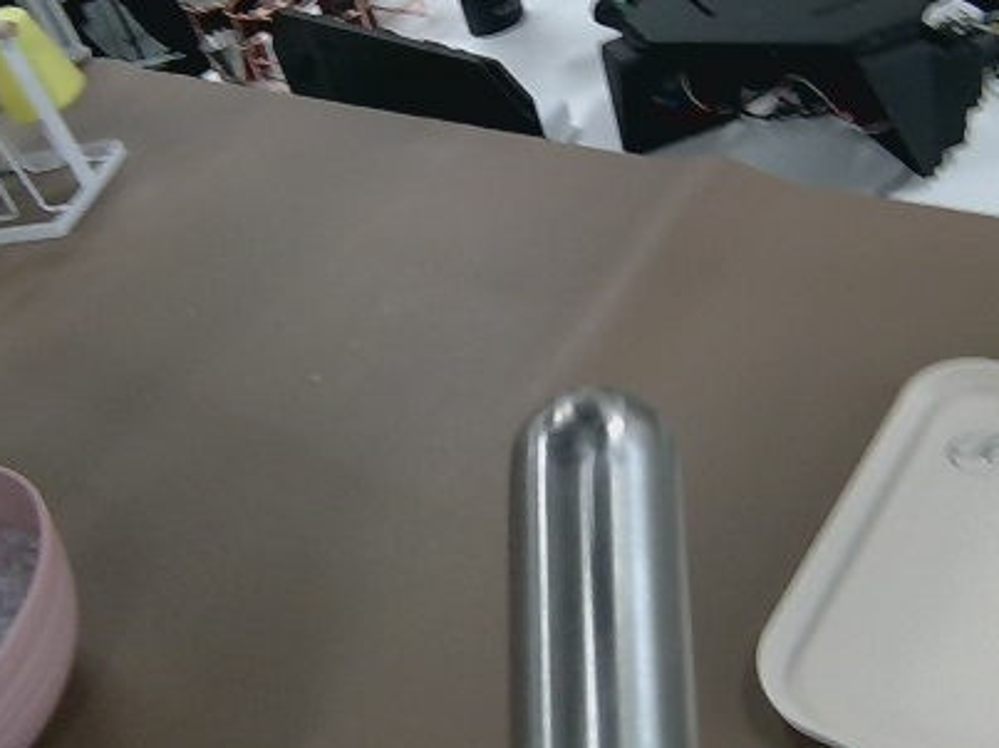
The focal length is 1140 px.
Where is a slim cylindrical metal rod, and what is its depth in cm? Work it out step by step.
Pixel: (606, 697)
Opposite edges: (514, 621), (688, 619)
Apparent size = √((688 − 514)² + (621 − 619)²) = 174 px
True size ≈ 2.0 cm
Distance from the camera = focal length × true size ÷ apparent size = 1140 × 2.0 ÷ 174 = 13.1 cm
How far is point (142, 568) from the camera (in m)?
0.696
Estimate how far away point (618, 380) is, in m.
0.728
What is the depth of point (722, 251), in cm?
81.4
